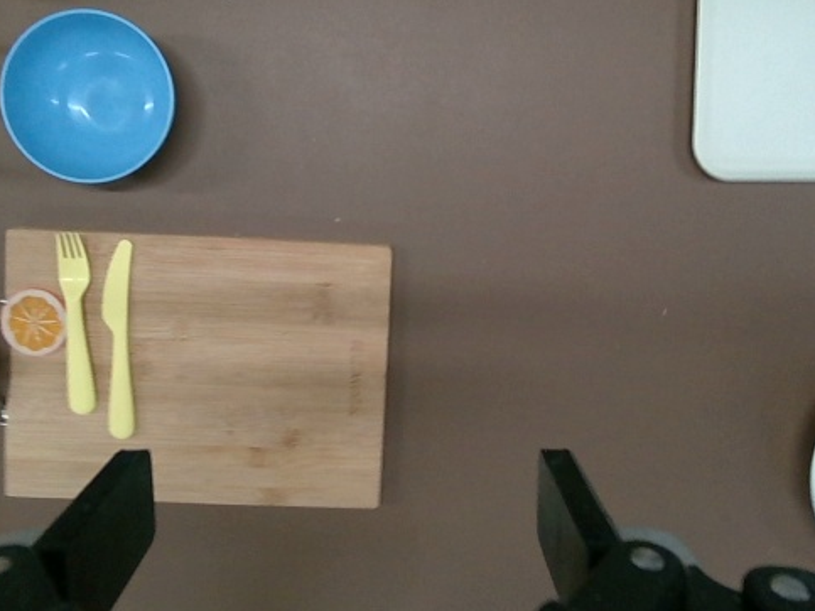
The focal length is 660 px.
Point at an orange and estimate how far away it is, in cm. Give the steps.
Position in the image: (32, 314)
Opposite edges: (0, 321), (64, 321)
Apparent span = 64 - 0 = 64 px
Real span: about 5.5 cm
Depth = focal length * real span / apparent span = 660 * 5.5 / 64 = 56.7 cm
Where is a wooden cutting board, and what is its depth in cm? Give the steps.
Position in the image: (257, 335)
Opposite edges: (12, 362), (383, 378)
Apparent span = sqrt((383 - 12)^2 + (378 - 362)^2) = 371 px
Real span: about 32.2 cm
Depth = focal length * real span / apparent span = 660 * 32.2 / 371 = 57.3 cm
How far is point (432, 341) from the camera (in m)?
0.587
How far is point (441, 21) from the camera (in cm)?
56.7
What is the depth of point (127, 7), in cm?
55.5
